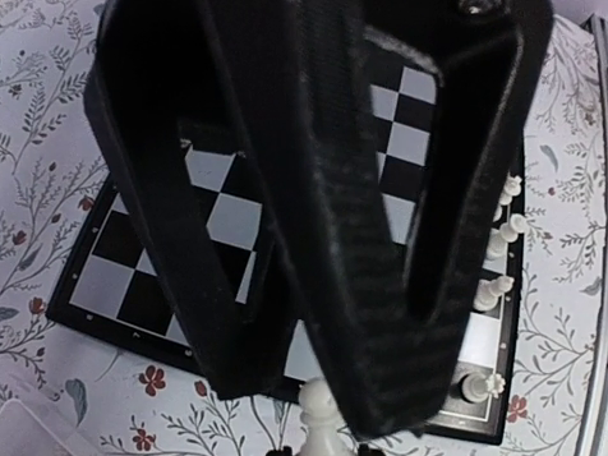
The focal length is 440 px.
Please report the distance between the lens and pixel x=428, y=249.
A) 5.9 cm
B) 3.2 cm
A
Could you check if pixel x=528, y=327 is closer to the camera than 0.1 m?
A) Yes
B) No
B
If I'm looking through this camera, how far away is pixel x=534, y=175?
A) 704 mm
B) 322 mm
B
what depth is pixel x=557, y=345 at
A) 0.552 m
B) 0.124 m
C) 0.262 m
C
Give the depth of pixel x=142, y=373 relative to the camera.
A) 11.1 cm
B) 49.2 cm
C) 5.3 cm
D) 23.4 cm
D
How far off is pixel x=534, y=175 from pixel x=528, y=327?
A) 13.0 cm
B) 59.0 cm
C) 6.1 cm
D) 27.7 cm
A
